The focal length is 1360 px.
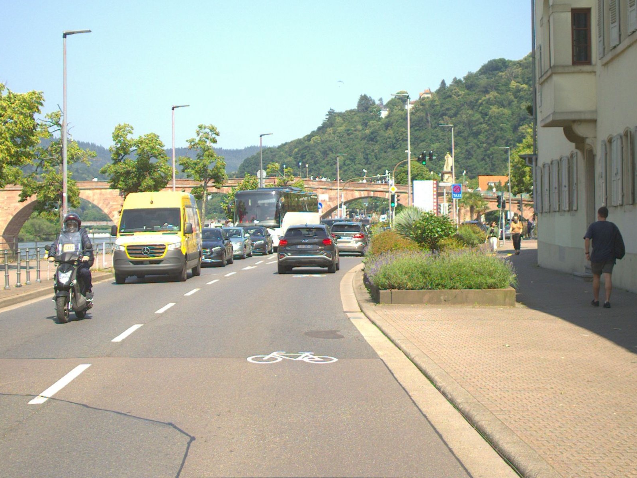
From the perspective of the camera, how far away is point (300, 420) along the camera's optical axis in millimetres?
10436

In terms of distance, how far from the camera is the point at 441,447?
928cm

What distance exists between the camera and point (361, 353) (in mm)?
15972

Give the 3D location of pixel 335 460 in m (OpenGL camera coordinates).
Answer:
(0.11, -1.41, -8.74)

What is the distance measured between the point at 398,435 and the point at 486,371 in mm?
4031

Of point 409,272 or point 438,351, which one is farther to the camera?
point 409,272

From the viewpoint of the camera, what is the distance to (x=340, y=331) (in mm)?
19347

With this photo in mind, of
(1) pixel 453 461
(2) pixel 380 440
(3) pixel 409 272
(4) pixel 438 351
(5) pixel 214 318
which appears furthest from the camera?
(3) pixel 409 272

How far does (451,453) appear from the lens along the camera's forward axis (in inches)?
359

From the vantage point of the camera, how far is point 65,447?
29.8 ft

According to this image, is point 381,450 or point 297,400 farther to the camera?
point 297,400

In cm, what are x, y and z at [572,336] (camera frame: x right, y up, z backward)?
(332, -126, -1790)

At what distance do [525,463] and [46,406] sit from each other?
14.2 ft

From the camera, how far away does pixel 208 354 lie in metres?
15.5

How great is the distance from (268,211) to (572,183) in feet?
121

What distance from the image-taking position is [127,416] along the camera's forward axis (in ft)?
34.6

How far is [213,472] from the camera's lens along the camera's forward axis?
27.2 feet

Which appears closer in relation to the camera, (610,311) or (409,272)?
(610,311)

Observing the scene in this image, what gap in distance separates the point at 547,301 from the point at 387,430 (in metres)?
16.5

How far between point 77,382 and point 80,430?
313 cm

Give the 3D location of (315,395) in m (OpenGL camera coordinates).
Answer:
(-0.02, -1.37, -11.97)

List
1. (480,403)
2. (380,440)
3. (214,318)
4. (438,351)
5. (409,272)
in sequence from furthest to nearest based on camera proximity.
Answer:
1. (409,272)
2. (214,318)
3. (438,351)
4. (480,403)
5. (380,440)

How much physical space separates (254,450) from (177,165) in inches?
2302
